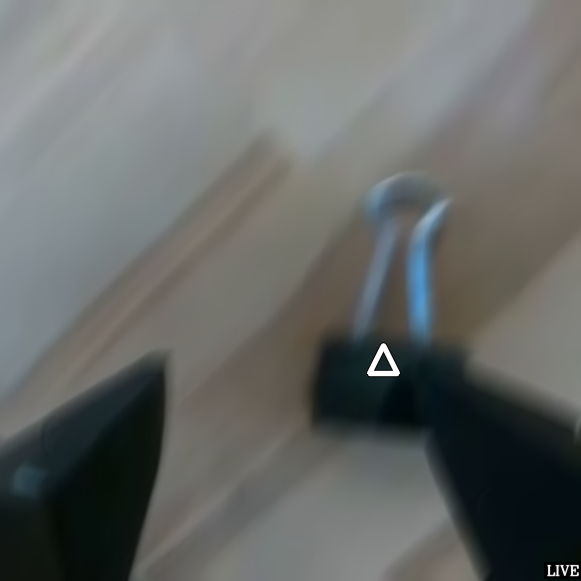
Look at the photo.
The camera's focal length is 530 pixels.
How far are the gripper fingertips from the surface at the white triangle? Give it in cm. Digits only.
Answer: 2.5
